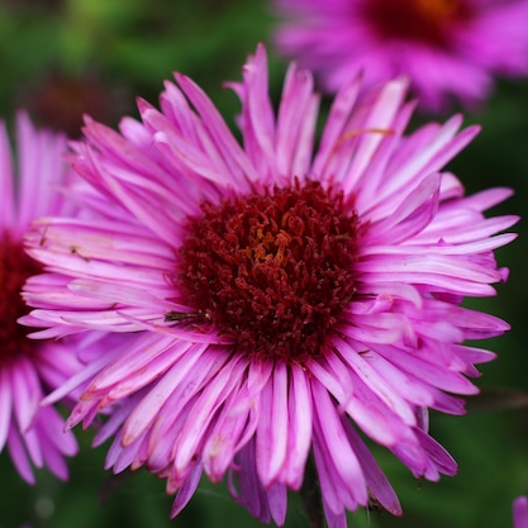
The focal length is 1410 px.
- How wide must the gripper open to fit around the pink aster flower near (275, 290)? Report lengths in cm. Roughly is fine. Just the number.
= 4
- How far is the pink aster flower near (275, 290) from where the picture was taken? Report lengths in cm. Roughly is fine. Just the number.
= 12
